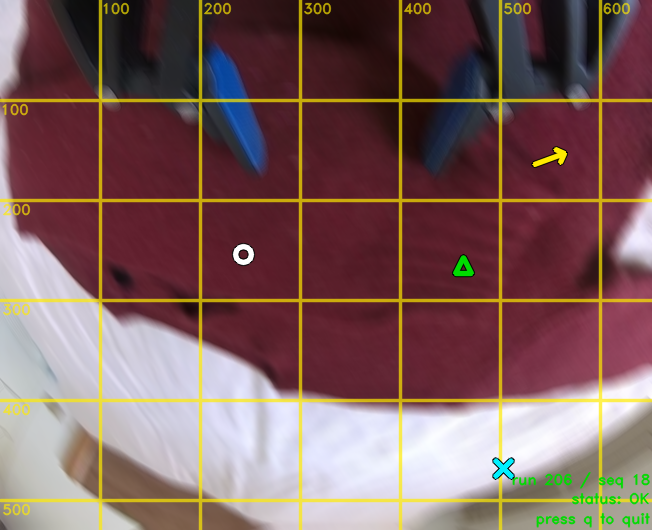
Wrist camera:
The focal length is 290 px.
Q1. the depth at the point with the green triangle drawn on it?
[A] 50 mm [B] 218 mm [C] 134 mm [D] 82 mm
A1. C

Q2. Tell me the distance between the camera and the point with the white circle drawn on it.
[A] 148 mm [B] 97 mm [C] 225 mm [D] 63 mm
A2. A

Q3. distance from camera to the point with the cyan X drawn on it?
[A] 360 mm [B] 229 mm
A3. A

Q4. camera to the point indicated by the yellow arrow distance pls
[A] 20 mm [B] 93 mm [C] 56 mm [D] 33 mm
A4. B

